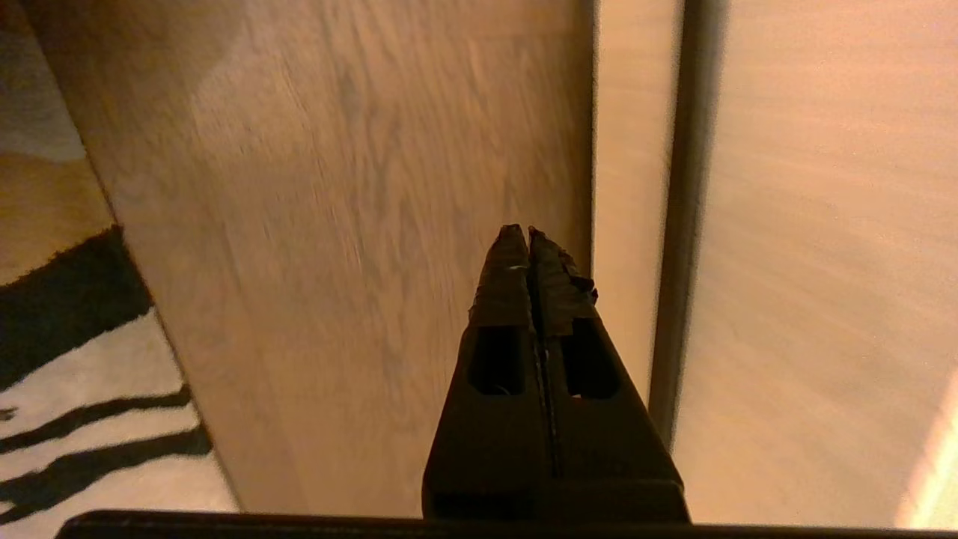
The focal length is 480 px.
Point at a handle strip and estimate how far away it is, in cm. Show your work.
Position in the image: (676, 224)
Edges: (664, 223), (700, 226)
Span in pixels = sqrt((700 - 664)^2 + (226 - 223)^2) = 36 px
Actual span ≈ 2.4 cm
Depth = focal length * actual span / span in pixels = 480 * 2.4 / 36 = 32.0 cm
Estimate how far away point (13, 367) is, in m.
0.484
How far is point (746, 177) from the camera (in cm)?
25.2
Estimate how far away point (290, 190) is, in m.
0.491
